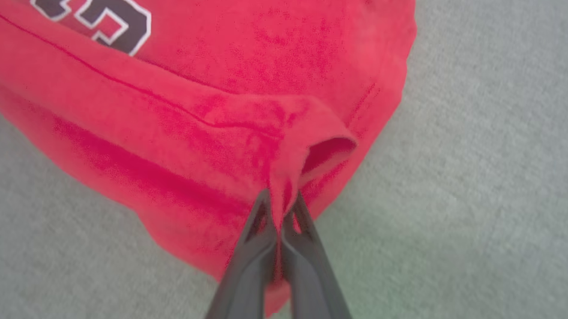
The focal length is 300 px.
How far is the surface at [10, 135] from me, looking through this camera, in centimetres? 15.9
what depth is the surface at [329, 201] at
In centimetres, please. 15.1
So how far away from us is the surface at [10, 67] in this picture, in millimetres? 145
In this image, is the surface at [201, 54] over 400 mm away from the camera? No
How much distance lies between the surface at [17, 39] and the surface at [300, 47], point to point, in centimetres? 15.6
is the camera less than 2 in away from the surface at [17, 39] No
